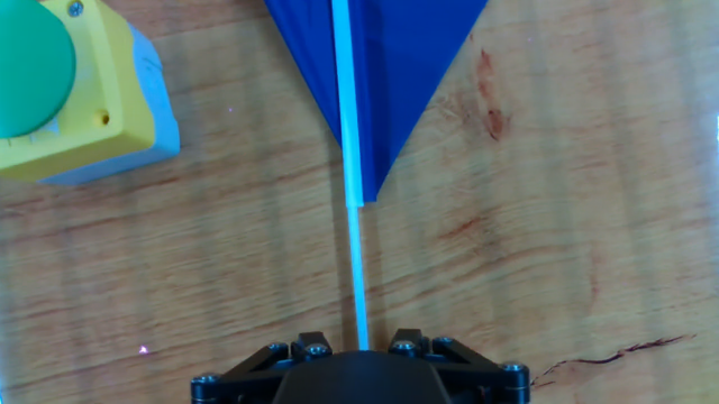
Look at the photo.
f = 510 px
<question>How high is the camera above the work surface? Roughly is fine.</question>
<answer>29 cm</answer>
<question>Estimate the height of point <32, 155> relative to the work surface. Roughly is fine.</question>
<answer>7 cm</answer>
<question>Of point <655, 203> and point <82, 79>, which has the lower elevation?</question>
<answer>point <655, 203></answer>
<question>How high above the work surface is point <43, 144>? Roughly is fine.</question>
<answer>7 cm</answer>
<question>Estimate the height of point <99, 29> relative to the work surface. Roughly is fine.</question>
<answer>6 cm</answer>
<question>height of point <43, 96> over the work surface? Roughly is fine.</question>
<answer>8 cm</answer>
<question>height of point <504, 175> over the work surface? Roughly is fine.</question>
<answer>0 cm</answer>
